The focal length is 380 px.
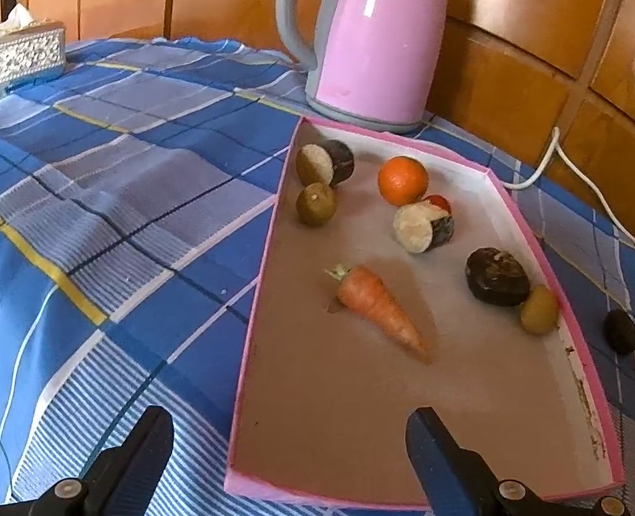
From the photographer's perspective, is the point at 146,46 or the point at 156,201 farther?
the point at 146,46

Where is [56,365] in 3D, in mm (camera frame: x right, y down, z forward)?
(-123, 48, 144)

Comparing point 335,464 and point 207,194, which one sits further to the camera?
point 207,194

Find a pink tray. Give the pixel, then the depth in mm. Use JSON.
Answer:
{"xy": [581, 366], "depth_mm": 181}

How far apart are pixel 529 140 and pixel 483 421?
48.8 centimetres

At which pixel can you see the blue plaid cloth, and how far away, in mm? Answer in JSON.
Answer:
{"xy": [93, 223], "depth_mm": 207}

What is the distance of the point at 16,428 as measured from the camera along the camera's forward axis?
136 mm

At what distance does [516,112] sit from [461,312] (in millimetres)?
427

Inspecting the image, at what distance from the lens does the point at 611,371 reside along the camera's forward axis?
232mm

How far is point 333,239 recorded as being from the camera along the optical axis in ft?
0.805

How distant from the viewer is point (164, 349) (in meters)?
0.160

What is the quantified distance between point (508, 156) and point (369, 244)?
37.3 centimetres

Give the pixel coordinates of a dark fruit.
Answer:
(622, 332)

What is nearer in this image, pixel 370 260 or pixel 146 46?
pixel 370 260

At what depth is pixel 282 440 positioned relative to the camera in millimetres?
141

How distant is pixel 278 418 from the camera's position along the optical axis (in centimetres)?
14.8

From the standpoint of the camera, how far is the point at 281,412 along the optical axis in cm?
15.1

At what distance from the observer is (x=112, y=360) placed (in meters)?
0.151

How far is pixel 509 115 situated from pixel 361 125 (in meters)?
0.264

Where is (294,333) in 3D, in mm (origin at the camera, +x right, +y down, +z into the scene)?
(-11, 37, 183)

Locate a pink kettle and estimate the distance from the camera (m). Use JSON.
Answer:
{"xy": [379, 24], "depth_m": 0.344}
